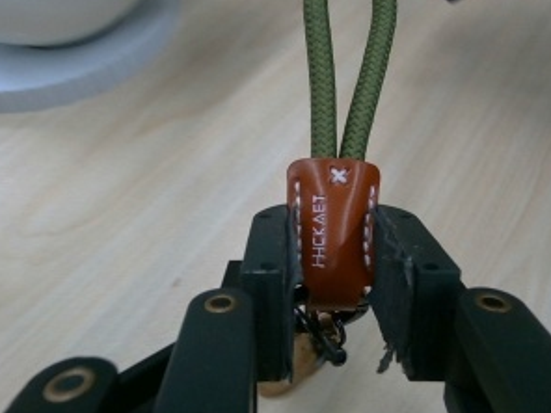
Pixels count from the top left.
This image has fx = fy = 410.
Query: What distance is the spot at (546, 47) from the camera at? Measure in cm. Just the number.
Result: 25.0
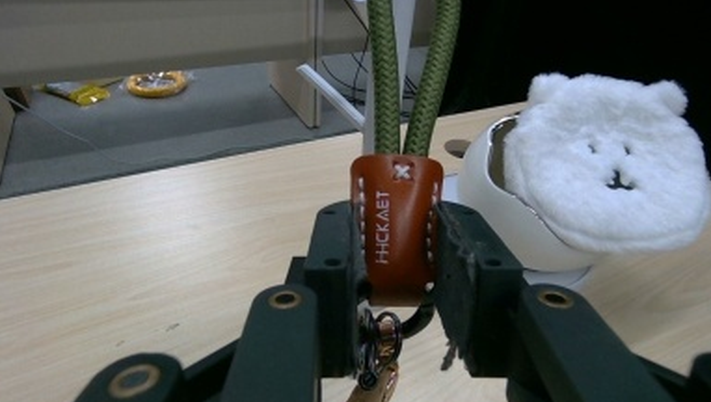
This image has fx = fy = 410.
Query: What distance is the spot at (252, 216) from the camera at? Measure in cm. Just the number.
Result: 37.6
